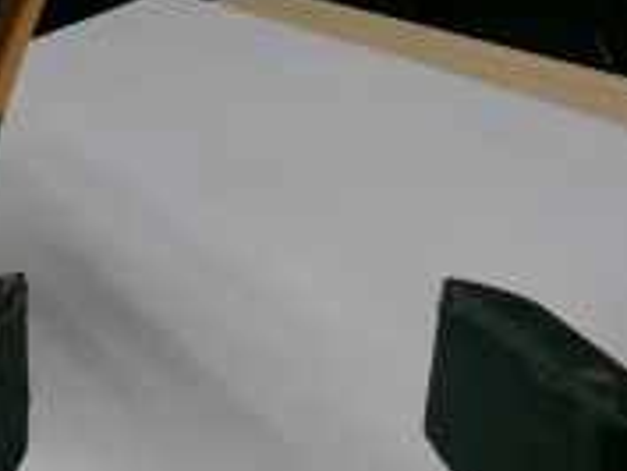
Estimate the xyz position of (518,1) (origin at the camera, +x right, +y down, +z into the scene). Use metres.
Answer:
(0.352, -0.414, 1.489)

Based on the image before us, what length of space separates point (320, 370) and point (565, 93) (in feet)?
0.994

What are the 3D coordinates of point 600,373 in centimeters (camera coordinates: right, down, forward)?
(2.7, 1.3, 8.0)

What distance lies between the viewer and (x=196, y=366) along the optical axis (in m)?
0.294

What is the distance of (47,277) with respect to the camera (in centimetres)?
33.9

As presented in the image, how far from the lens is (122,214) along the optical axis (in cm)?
38.2

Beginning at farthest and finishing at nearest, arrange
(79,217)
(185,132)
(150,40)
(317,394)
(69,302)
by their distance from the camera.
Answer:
(150,40) > (185,132) > (79,217) > (69,302) > (317,394)

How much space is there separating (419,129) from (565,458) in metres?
0.375

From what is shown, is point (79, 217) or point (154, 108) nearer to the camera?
point (79, 217)

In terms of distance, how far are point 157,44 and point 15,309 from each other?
50.9 centimetres

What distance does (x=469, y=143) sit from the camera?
0.426 meters

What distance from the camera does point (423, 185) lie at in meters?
0.395

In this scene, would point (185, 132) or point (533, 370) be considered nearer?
point (533, 370)

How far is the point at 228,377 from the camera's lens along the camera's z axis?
0.948 feet

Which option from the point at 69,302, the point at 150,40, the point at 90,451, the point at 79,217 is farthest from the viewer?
the point at 150,40

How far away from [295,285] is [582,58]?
4.218 ft

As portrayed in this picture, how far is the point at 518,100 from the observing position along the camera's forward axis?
0.463 m

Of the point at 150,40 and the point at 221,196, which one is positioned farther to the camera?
the point at 150,40

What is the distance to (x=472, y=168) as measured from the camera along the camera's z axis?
405 mm

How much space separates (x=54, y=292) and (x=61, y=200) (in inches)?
3.10

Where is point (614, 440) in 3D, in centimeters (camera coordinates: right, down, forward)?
(2.5, 1.8, 7.2)

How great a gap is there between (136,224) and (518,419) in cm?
31.0

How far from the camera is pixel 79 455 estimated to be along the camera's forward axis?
257mm
